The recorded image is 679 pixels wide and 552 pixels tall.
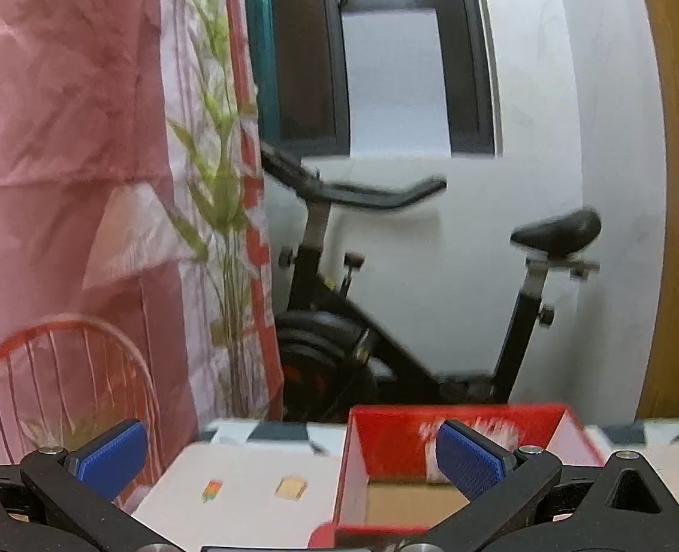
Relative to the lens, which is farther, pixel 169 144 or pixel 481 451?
pixel 169 144

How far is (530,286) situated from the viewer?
107.0 cm

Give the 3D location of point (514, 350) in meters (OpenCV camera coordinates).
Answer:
(0.463, 0.185, 1.102)

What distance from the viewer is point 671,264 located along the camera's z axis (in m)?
0.714

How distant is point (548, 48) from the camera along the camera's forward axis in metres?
1.171

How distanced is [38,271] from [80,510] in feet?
1.336

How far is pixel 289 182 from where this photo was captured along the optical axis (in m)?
1.036

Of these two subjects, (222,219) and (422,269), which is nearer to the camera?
(222,219)

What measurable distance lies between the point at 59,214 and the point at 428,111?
1282mm

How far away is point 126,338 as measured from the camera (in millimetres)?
526

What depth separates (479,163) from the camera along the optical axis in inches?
51.23

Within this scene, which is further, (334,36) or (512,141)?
(334,36)

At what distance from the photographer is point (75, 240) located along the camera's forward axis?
43.2cm

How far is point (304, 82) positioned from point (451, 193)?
67.1cm

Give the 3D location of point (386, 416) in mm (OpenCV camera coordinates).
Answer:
(65, 184, 567)

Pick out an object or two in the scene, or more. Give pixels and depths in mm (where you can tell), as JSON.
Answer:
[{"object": "black exercise bike", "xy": [391, 350], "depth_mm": 1171}, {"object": "white table", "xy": [239, 483], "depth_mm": 599}, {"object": "open red cardboard box", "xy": [419, 441], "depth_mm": 568}, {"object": "red wire chair", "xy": [59, 381]}]

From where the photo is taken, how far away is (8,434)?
1.034ft

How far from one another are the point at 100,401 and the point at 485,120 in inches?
54.39
